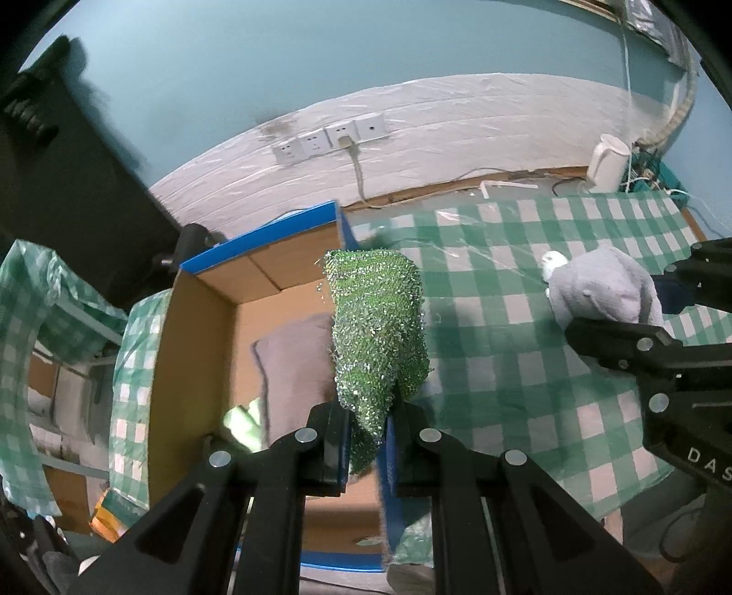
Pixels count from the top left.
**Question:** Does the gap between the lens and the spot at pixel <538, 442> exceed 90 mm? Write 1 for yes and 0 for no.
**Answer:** 1

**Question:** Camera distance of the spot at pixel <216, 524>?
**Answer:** Approx. 43 mm

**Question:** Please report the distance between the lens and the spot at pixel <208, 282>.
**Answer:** Approx. 345 mm

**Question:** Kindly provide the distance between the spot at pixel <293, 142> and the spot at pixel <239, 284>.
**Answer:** Approx. 588 mm

